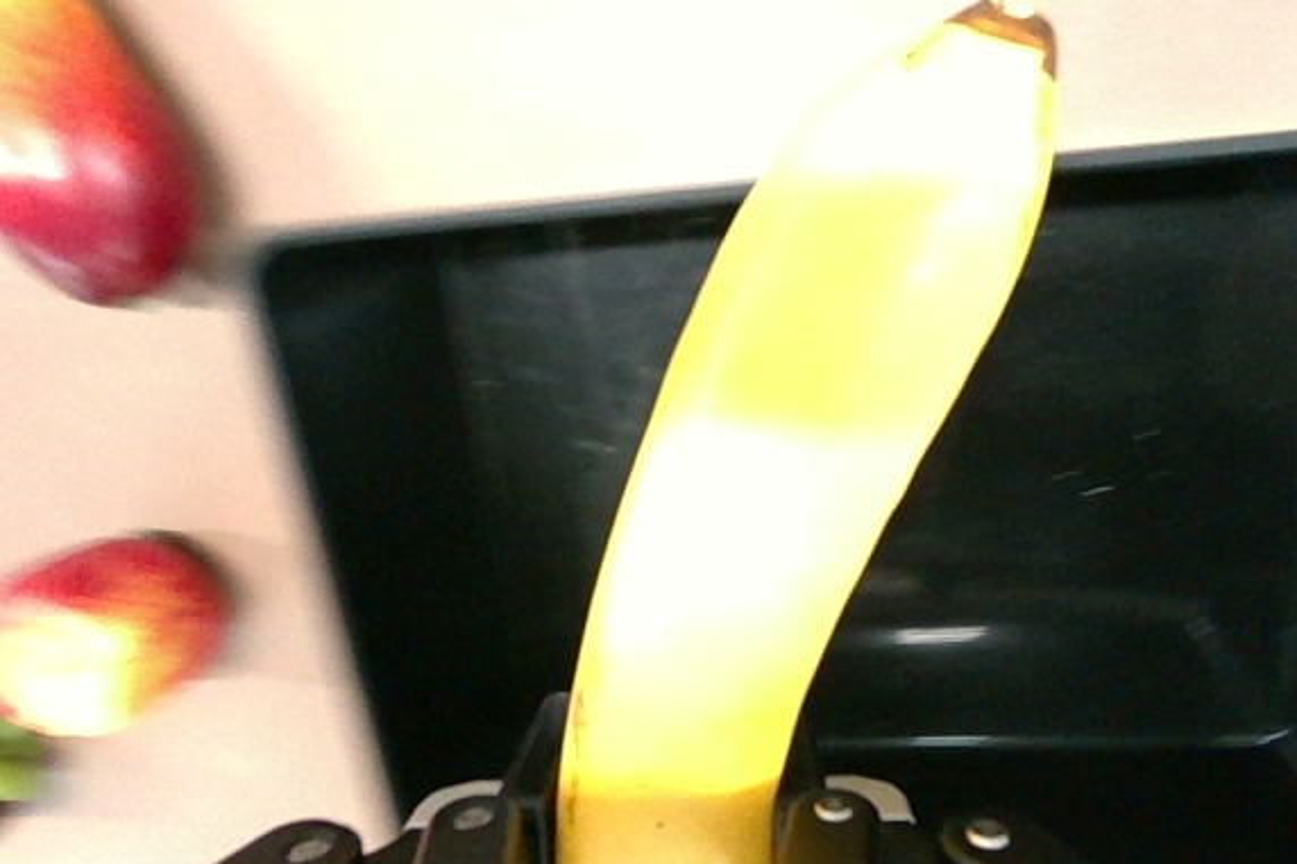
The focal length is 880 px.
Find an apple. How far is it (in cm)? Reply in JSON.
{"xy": [107, 624], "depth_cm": 32.1}
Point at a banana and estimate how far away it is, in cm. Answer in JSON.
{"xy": [869, 261], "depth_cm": 10.0}
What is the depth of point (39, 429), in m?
0.368
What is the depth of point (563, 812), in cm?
12.6
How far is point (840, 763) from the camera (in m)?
0.358
